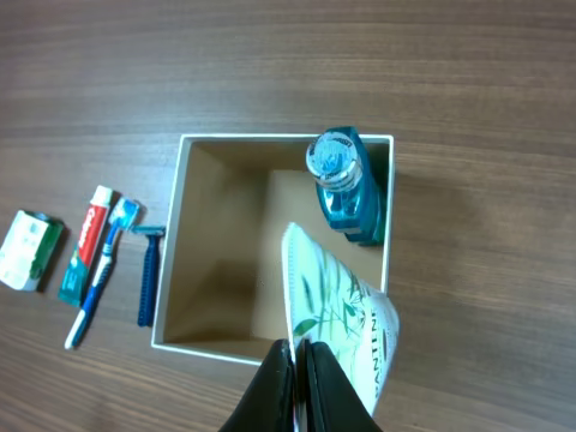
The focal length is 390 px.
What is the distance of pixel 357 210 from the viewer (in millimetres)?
265

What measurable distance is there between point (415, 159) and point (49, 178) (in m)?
0.459

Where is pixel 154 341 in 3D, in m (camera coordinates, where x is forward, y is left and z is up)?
(0.327, 0.110, -0.104)

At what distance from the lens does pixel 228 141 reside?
0.345 meters

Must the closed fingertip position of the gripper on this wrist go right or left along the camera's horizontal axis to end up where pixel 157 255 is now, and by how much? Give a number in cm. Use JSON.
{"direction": "left", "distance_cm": 15.3}

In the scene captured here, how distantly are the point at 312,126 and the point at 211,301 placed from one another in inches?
8.58

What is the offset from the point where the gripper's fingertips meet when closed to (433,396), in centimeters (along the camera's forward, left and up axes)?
(25.7, -13.0, -13.3)

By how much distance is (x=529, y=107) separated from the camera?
367 mm

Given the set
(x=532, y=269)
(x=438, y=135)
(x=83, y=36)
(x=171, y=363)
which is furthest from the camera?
(x=83, y=36)

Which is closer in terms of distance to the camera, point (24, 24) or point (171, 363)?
point (171, 363)

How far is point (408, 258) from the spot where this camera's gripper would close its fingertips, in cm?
30.5

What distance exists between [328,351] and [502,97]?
387mm

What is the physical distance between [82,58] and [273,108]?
29.3 centimetres

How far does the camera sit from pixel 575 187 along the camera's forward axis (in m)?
0.345

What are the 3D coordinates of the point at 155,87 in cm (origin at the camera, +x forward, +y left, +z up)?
(49.7, 16.6, 16.2)

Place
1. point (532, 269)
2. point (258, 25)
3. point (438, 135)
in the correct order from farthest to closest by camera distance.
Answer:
point (258, 25), point (438, 135), point (532, 269)

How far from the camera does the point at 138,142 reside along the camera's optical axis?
49.0 centimetres

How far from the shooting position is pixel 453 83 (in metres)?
0.392

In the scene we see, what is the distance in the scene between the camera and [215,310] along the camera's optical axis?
16.53 inches

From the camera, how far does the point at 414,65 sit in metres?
0.407

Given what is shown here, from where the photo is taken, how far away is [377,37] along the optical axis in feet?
1.391

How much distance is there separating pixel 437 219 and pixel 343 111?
6.01 inches

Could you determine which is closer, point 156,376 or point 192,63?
point 156,376

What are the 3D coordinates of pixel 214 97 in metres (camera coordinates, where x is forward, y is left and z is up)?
(0.470, 0.088, 0.142)

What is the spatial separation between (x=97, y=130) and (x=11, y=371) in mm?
314

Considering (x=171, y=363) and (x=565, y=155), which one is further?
(x=171, y=363)

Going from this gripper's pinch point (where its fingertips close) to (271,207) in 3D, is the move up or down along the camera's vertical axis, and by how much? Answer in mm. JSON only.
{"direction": "up", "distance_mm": 44}
